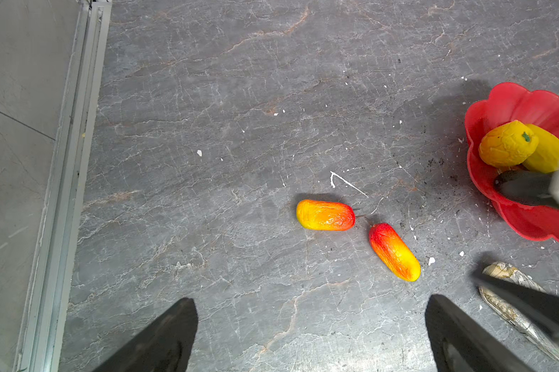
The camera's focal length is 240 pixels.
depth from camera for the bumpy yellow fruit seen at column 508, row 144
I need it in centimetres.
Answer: Approximately 35 cm.
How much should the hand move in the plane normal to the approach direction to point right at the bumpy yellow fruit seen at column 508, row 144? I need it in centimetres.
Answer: In the tool frame, pointing the fingers straight at the bumpy yellow fruit seen at column 508, row 144 calls for a shift of 29 cm right and 3 cm down.
